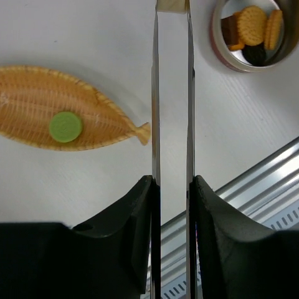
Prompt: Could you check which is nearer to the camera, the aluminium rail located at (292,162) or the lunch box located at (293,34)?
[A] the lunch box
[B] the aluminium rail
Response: [A]

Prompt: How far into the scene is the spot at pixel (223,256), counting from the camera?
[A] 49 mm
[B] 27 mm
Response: [A]

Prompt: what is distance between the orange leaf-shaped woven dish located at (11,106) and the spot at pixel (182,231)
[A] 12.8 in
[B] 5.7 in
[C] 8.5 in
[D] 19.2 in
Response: [A]

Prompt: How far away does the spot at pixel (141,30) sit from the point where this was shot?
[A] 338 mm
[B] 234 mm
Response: [A]

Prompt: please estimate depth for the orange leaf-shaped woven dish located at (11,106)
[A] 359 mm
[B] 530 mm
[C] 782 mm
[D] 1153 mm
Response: [A]

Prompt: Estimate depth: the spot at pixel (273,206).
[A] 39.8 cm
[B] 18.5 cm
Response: [A]

